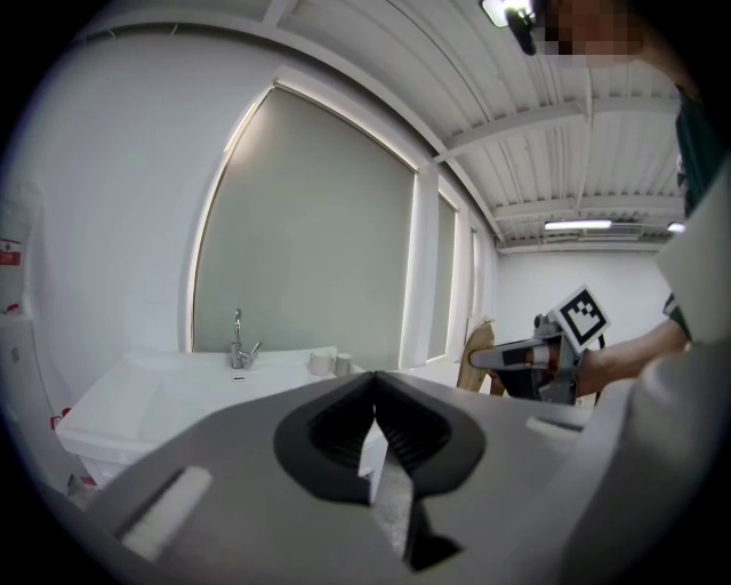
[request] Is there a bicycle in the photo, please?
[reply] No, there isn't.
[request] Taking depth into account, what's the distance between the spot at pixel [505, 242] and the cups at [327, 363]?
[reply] ~4.36 metres.
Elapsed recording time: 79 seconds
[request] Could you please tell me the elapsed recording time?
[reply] 79 seconds.
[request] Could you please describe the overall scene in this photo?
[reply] A wide fisheye view shows a bright white room with a sink and metal tap beneath a large frosted window panel. Dark gripper jaws are in the foreground, and on the right a person's arm reaches in with another device carrying a black-and-white square marker. The ceiling is white and ribbed, with strip lights.
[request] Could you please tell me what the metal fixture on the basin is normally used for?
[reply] Dispensing running water.
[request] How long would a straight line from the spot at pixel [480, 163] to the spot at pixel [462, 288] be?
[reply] ~1.61 metres.
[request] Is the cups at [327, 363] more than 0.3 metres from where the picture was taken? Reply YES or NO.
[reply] YES.
